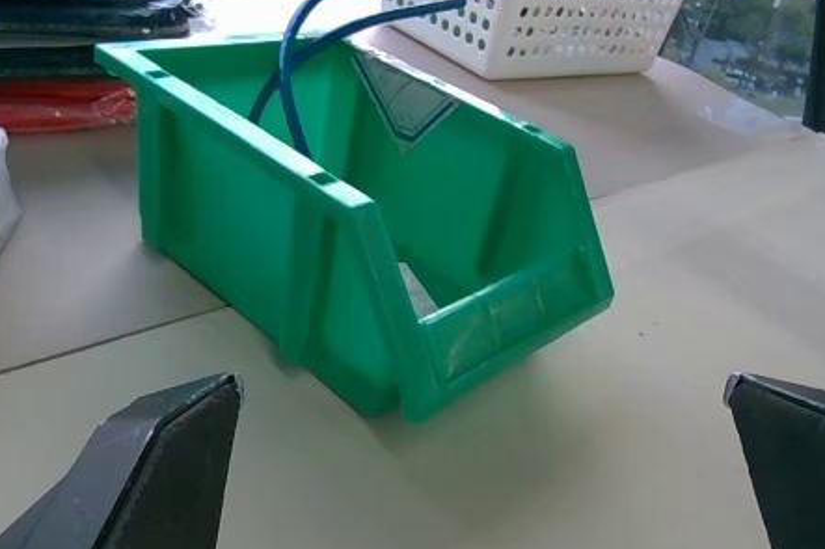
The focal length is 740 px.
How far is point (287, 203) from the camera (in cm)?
23.4
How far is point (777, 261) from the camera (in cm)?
43.6
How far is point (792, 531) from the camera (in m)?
0.09
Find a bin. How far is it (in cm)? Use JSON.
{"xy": [373, 237], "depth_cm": 21.9}
